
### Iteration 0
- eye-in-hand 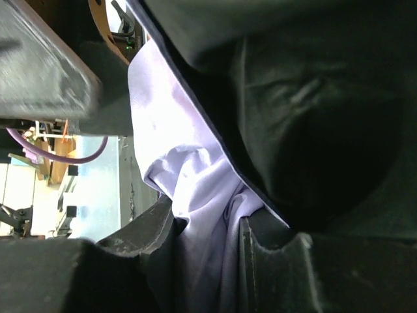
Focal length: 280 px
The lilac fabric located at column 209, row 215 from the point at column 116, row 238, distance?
0.037 m
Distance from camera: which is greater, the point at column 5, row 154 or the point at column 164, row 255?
the point at column 5, row 154
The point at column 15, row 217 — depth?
0.770 m
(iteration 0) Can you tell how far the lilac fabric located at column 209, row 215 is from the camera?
0.103 m

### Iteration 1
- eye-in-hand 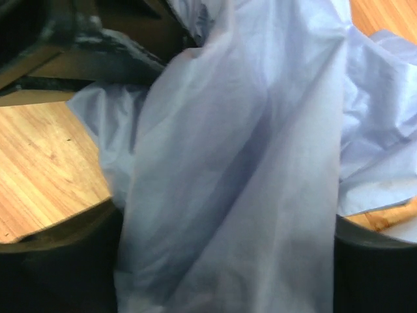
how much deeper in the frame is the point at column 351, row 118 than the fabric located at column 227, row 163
0.046 m
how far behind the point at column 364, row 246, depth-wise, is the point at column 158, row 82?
0.023 m
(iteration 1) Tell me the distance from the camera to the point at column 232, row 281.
0.084 m
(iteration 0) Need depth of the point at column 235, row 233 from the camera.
0.096 m
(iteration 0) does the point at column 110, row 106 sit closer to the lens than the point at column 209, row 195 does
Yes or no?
no
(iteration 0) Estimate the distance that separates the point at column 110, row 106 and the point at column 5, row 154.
2.782 m
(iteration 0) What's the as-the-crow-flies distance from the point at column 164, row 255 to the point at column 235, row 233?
0.028 m
